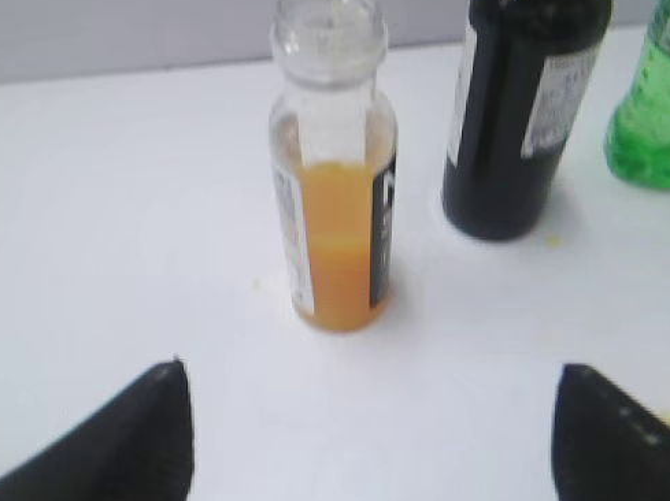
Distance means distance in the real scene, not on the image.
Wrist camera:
est. distance the point at column 537, row 334 to the point at column 589, row 240 = 76 mm
the point at column 559, row 356 camera distance = 342 mm
which farther the point at column 361, row 221 or the point at column 598, row 284 = the point at column 598, row 284
